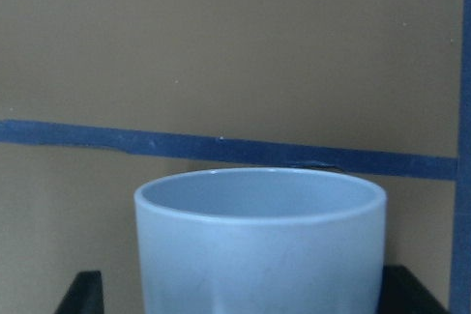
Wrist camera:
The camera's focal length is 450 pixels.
To be in line with the cup, the fingertips should slide 0.3 cm right.
Per the wrist feed, pointing the jaws at the cup needs a move up.
